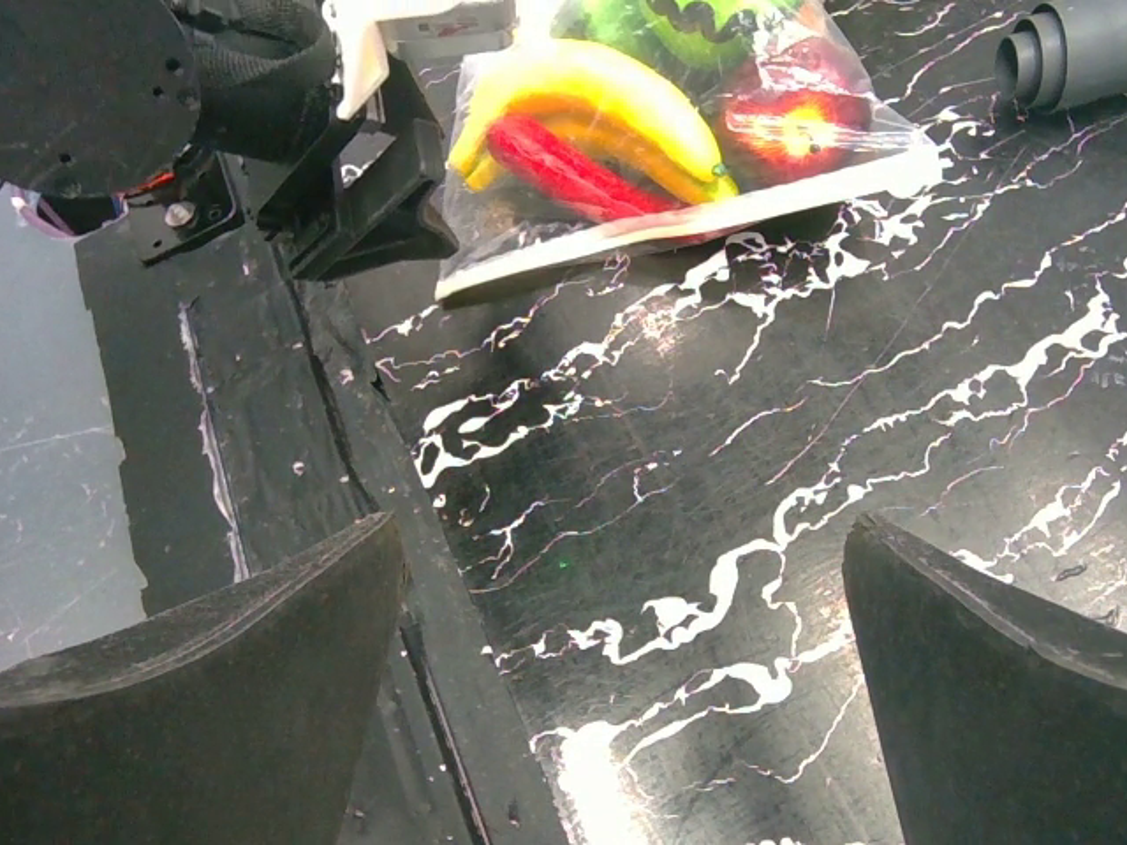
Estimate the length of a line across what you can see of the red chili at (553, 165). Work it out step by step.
True size ≈ 9.3 cm
Edges: (489, 128), (639, 215)
Size in pixels = sqrt((639 - 489)^2 + (215 - 128)^2) = 173 px
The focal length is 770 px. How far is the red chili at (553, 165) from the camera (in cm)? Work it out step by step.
Depth = focal length * true size / size in pixels = 770 * 9.3 / 173 = 41.4 cm
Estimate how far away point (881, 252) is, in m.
0.389
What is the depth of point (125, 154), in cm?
18.8
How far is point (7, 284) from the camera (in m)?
0.502
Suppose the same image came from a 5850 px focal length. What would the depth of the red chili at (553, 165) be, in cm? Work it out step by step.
Depth = focal length * true size / size in pixels = 5850 * 9.3 / 173 = 314.5 cm
